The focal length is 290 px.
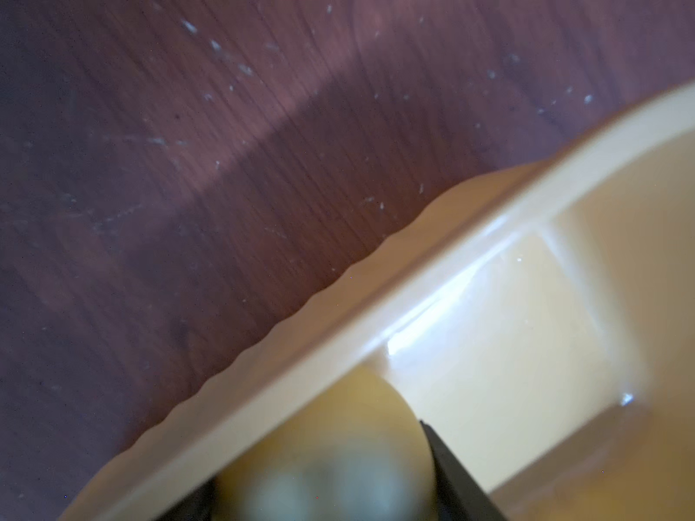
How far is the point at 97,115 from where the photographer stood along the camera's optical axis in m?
0.087

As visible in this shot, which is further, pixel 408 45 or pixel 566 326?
pixel 566 326

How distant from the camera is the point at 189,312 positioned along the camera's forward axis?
0.338ft

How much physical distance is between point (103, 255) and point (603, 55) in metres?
0.180

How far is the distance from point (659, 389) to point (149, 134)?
21.5 cm

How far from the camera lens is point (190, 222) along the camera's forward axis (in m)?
0.097

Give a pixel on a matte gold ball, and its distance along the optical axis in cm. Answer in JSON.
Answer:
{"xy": [336, 428], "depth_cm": 6.9}

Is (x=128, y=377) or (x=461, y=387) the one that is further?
(x=461, y=387)

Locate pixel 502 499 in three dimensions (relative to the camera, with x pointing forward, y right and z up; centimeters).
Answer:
(13.9, 7.2, -10.5)

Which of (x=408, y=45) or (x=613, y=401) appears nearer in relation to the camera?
(x=408, y=45)

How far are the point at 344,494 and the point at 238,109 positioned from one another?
0.103 m

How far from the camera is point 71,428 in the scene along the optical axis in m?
0.106

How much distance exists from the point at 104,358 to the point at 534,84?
0.177 meters

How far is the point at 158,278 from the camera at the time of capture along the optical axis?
3.91 inches

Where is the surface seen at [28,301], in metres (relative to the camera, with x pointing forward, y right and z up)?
(0.094, -0.112, -0.013)

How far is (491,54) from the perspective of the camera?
0.100m

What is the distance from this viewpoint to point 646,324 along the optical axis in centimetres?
12.5

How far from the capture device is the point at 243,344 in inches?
4.28
